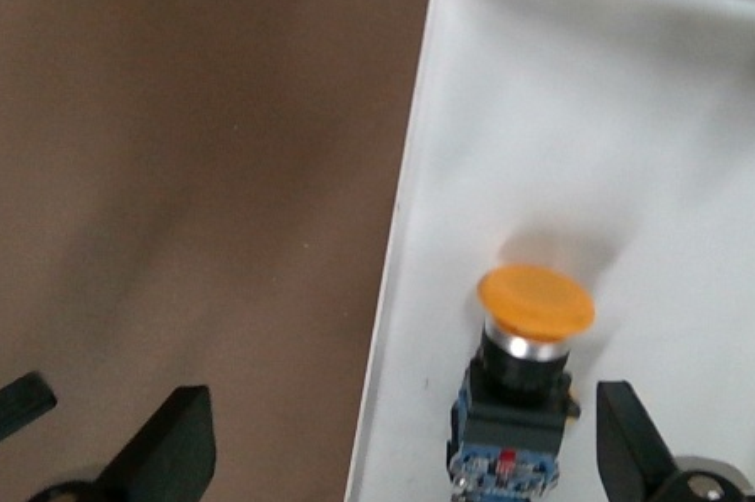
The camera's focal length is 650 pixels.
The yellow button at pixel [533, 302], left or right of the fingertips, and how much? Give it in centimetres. 3.9 cm right
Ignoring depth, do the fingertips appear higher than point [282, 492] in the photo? yes
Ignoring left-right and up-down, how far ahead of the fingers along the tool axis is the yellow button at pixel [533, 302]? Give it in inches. 2.1 in
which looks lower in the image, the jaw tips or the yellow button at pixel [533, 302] the jaw tips
